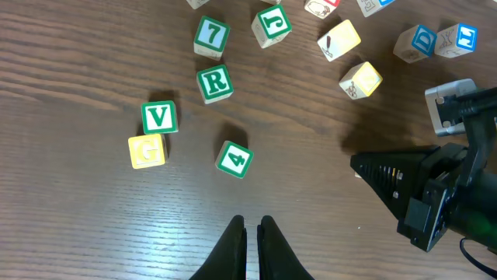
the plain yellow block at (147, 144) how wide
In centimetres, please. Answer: For the plain yellow block at (147, 144), the width is 3.1 centimetres.
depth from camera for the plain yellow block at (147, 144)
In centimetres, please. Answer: The camera is separated from the plain yellow block at (147, 144) by 24.1 centimetres.
